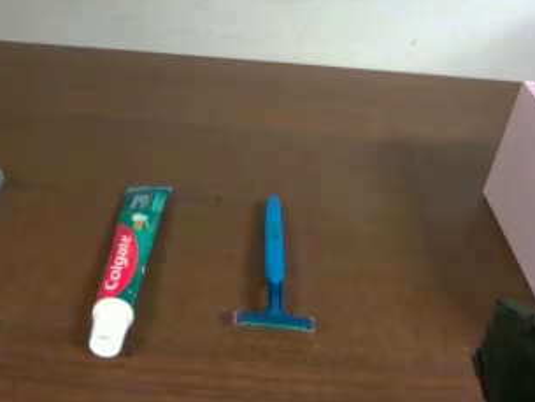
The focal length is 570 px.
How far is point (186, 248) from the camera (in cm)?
36.1
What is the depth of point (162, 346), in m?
0.30
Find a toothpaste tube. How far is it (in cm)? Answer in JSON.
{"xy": [144, 201], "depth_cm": 37.7}
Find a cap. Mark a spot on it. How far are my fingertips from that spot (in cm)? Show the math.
Where the fingertips would meet: pixel (204, 333), depth ≈ 9.5 cm
Cap: pixel (113, 315), depth ≈ 28.6 cm
Forward = object depth - fingertip depth = 28.6 - 9.5 = 19.1 cm
Right of the fingertips ≈ -4.8 cm
Down from the fingertips ≈ 5.8 cm
Total distance = sqrt(forward^2 + right^2 + down^2) = sqrt(19.1^2 + (-4.8)^2 + 5.8^2) = 20.5 cm
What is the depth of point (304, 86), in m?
0.57
